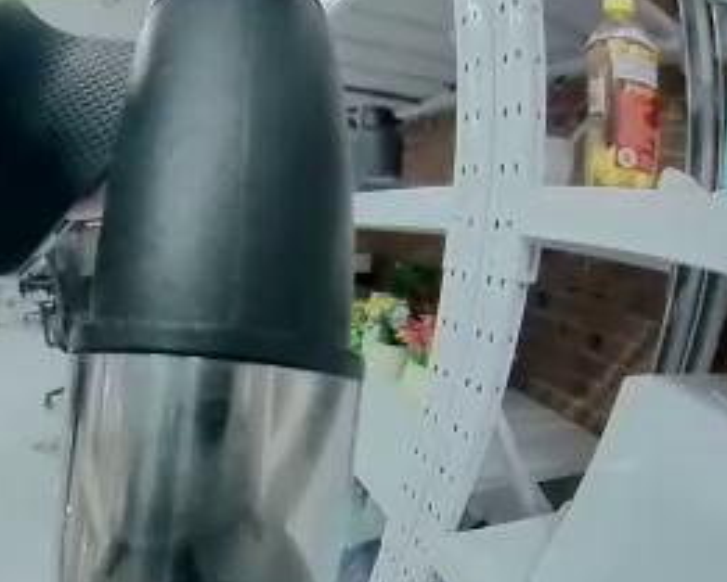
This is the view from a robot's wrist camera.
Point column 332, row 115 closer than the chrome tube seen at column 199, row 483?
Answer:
no
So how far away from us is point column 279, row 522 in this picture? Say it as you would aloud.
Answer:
six centimetres
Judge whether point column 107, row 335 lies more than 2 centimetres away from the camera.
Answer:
yes
